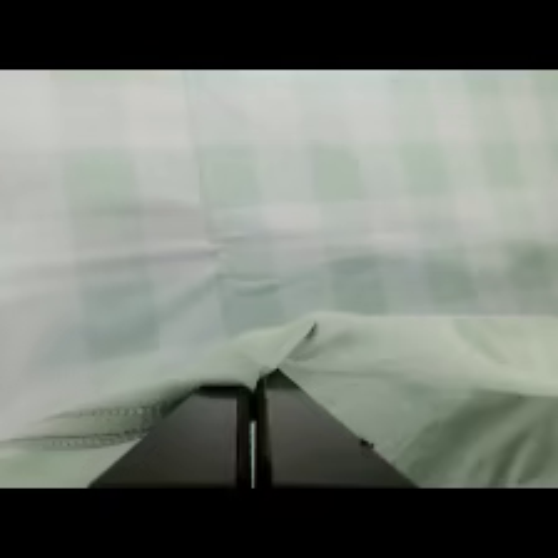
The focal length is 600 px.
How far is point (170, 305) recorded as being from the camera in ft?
1.099

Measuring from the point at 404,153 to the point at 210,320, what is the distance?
0.196 meters

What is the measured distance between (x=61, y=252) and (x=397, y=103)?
0.266 metres

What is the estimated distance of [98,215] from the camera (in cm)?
32.9

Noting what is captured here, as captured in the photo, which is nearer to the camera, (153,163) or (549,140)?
(153,163)

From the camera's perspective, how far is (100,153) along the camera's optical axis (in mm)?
337

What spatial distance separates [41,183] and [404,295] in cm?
23.8

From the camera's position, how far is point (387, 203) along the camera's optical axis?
41.4 centimetres

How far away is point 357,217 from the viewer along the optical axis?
40.1 cm

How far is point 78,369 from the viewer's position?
0.307m

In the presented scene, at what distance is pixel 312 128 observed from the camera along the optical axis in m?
0.401

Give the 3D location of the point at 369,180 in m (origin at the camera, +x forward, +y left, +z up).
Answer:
(0.412, -0.076, 0.074)

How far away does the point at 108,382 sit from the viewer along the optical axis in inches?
12.31

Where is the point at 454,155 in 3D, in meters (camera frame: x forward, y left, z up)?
(0.450, -0.147, 0.100)

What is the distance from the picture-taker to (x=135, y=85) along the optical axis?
0.354 metres

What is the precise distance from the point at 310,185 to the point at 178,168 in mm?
89

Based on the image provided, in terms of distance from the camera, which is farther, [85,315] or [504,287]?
[504,287]

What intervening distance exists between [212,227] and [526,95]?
31.5 cm

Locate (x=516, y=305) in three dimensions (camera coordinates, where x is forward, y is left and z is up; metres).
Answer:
(0.445, -0.191, -0.012)

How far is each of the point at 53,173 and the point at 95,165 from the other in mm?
24
